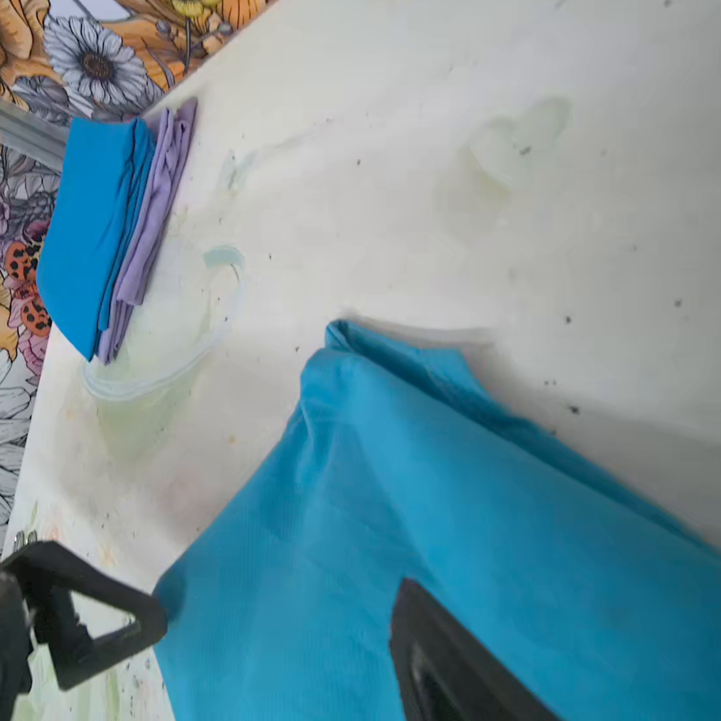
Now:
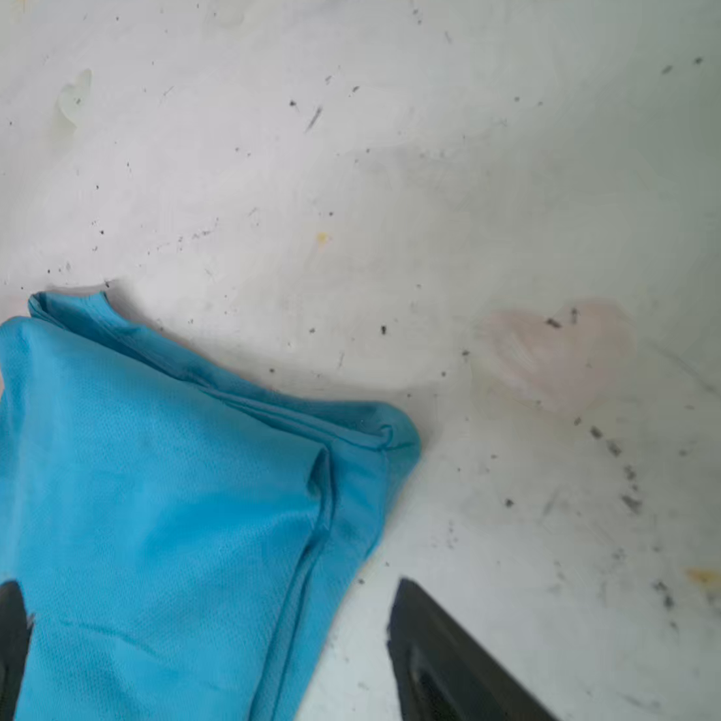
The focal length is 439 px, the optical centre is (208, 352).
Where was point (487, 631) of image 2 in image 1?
out of view
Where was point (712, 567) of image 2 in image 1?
out of view
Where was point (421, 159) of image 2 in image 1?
out of view
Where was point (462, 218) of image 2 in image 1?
out of view
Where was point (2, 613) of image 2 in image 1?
on the gripper
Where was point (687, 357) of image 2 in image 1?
out of view
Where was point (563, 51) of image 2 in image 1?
out of view
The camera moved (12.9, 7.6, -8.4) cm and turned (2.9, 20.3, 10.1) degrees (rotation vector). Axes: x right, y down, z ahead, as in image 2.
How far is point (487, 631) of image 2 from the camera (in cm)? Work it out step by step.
Match in image 1: out of view, so can't triangulate
Depth by eye ≈ 13.4 cm
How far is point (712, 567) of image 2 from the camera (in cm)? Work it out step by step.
Match in image 1: out of view, so can't triangulate
Depth by eye ≈ 11.0 cm
